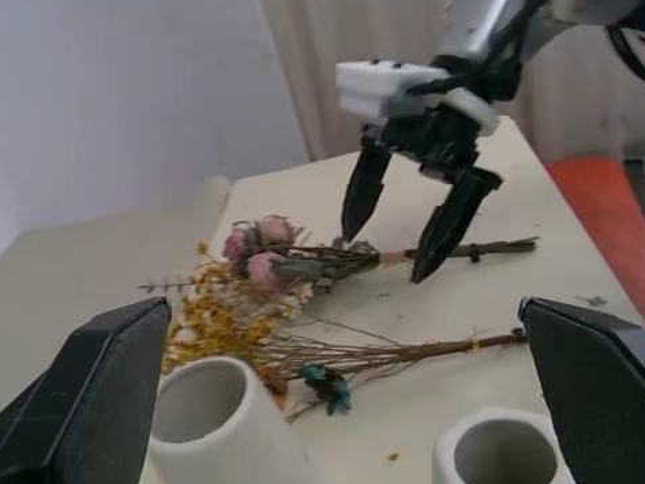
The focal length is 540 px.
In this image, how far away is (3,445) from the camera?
0.057m

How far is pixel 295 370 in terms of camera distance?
39.0 cm

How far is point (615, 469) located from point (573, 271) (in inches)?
15.40

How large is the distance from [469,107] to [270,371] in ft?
0.749

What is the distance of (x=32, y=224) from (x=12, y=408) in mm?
919

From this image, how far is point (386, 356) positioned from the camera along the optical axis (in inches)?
15.92

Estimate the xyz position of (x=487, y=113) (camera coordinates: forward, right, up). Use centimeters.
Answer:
(36.5, 10.8, 8.4)

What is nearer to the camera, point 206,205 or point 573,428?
point 573,428

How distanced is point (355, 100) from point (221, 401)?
221mm

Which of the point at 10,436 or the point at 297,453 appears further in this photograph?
the point at 297,453

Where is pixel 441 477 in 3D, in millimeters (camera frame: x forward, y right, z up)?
(172, 39, -77)

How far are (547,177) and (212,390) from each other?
17.75 inches

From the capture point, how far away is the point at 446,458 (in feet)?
0.575

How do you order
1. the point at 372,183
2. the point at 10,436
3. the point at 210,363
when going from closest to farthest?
the point at 10,436 < the point at 210,363 < the point at 372,183

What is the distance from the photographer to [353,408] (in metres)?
0.371

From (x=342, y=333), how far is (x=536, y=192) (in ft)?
0.843

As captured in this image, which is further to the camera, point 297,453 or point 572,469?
point 297,453

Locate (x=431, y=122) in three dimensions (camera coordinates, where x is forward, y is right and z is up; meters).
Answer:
(0.368, 0.072, 0.080)

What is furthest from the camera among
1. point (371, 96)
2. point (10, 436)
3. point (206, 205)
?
point (206, 205)

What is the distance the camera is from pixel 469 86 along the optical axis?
36.7 cm

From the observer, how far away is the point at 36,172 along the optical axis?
2.940ft

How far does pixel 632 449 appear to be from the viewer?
7.2 centimetres

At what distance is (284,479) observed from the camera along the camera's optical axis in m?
0.240
